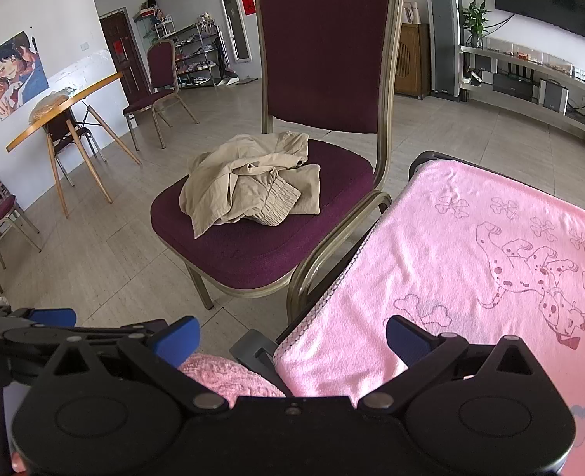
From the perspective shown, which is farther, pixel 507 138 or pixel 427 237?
pixel 507 138

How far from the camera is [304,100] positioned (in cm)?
64.2

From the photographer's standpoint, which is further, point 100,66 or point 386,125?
point 100,66

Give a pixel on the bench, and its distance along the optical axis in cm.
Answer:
(463, 260), 41.2 cm

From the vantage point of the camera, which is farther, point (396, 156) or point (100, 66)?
point (100, 66)

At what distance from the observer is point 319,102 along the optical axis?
2.025 feet

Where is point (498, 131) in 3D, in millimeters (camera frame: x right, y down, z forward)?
(1347, -722, 1450)

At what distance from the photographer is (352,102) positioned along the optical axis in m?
0.56

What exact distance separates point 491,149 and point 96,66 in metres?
4.12

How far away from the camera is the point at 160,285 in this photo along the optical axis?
1.13m

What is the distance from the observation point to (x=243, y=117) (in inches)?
93.62

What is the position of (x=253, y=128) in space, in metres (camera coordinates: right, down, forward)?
(-0.305, -0.864, 2.139)

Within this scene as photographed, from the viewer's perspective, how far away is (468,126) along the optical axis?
1532 mm

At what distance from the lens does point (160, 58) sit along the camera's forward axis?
2.08m

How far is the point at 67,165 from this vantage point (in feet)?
8.66

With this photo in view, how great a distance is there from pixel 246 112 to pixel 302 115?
2.02 metres

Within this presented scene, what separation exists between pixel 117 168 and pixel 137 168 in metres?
0.38

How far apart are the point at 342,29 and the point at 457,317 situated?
58.0 centimetres
